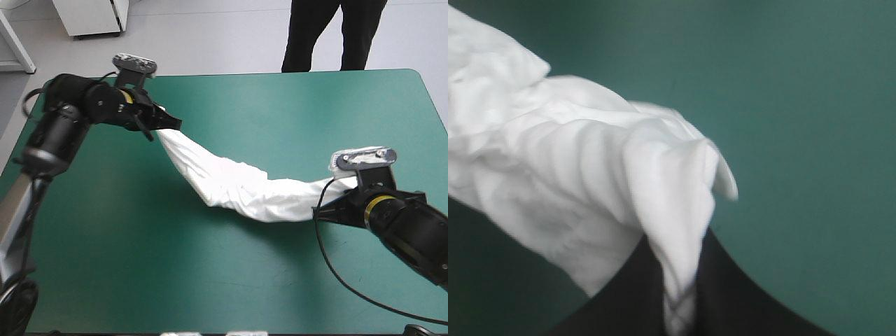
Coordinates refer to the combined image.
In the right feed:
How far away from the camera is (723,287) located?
0.08 metres

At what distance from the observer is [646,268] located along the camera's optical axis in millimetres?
85

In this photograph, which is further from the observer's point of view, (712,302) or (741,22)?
(741,22)

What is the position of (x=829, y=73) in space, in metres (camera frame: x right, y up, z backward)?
(0.178, 0.088, -0.392)

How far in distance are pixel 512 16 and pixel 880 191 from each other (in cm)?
42.9

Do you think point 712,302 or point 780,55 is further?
point 780,55

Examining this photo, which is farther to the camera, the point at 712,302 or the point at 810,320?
the point at 810,320

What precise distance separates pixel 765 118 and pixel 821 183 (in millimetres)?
88

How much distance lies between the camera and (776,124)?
370mm

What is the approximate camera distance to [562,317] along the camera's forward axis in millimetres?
296

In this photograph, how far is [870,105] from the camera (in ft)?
1.26

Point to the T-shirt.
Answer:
[581, 182]

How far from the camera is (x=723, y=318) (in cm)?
6.4

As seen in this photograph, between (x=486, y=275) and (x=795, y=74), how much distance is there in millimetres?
367

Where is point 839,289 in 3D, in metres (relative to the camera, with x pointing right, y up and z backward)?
(0.158, -0.130, -0.328)

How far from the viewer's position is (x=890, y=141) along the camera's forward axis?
373 millimetres

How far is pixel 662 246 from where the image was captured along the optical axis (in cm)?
9.5

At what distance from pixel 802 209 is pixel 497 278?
0.29m
